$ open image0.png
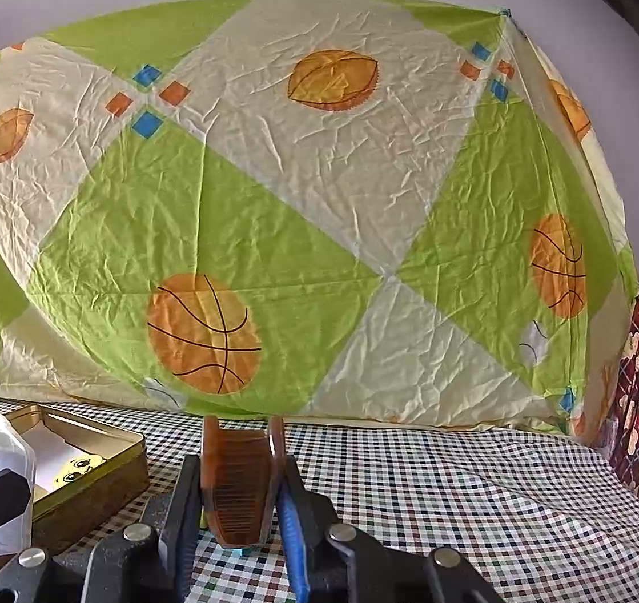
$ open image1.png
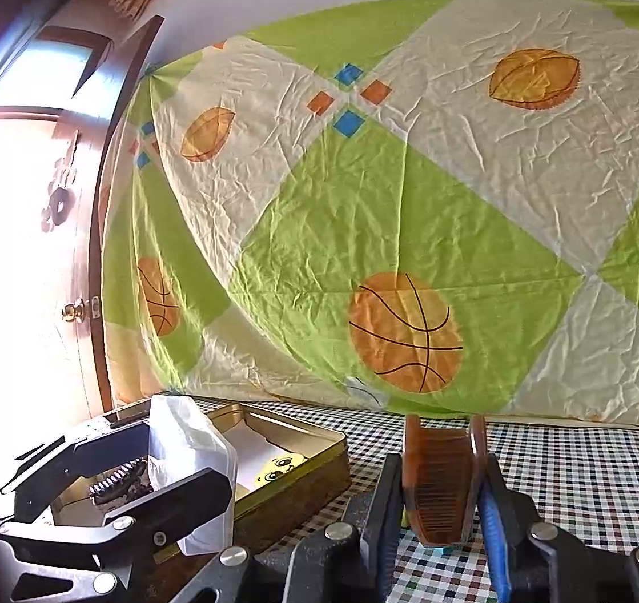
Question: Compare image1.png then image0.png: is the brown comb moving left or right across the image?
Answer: Left.

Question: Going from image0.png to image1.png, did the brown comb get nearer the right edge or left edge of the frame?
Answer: Right edge.

